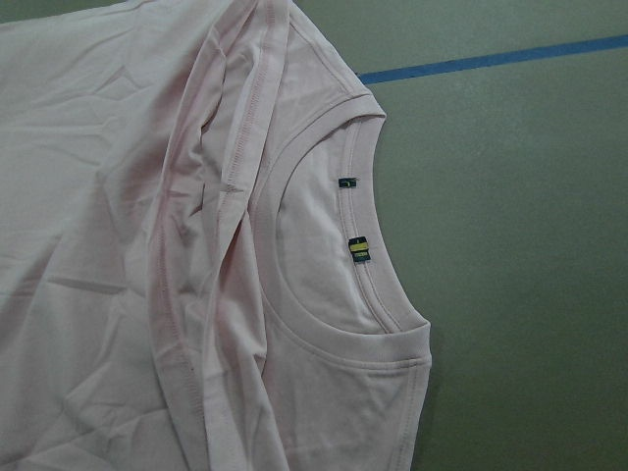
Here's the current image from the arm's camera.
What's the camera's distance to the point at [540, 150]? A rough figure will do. 30 centimetres
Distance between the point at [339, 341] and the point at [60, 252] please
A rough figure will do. 21 centimetres
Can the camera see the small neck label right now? yes
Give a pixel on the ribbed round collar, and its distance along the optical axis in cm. [267, 246], 31 centimetres
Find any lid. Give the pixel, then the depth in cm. no lid in this image
